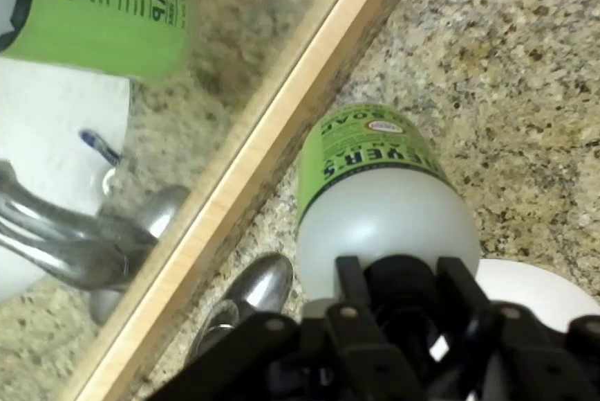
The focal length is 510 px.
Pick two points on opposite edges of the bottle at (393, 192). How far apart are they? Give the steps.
True size ≈ 5.8 cm
Opposite edges: (298, 208), (449, 183)
Apparent size = √((449 - 298)² + (208 - 183)²) = 153 px
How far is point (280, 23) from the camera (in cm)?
46.5
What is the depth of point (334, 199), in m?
0.18
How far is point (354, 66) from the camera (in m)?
0.45
